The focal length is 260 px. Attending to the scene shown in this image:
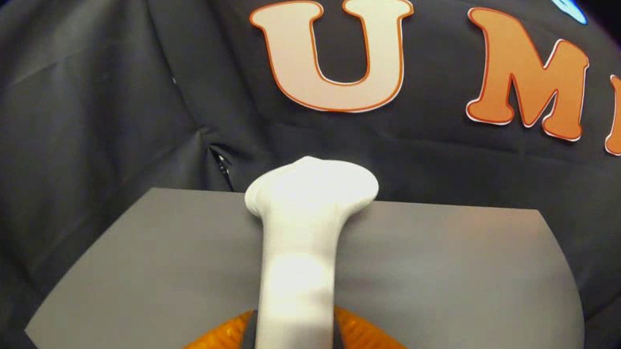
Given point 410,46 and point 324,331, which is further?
point 410,46

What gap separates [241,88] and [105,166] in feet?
1.40

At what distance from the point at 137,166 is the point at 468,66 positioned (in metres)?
0.79

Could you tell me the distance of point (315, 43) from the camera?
0.53 meters

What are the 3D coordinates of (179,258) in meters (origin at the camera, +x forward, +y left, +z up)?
(0.204, 0.120, -0.086)

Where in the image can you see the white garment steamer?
[303,267]

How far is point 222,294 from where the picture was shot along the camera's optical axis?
0.17 m

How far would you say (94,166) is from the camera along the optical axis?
0.42 metres

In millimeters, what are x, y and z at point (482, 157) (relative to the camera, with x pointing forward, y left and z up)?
(517, -404, 60)

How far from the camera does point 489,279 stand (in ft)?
0.49

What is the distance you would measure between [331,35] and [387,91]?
0.624 feet

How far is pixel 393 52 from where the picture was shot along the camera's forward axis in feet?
1.55

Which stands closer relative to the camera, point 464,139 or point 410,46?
point 410,46

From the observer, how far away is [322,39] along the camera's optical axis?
0.52m

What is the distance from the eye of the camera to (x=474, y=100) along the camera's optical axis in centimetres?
45.6

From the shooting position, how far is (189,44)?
57.8 centimetres

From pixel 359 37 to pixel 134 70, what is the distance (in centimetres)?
54.0

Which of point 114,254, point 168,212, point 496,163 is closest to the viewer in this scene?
point 114,254

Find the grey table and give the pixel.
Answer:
(458, 283)
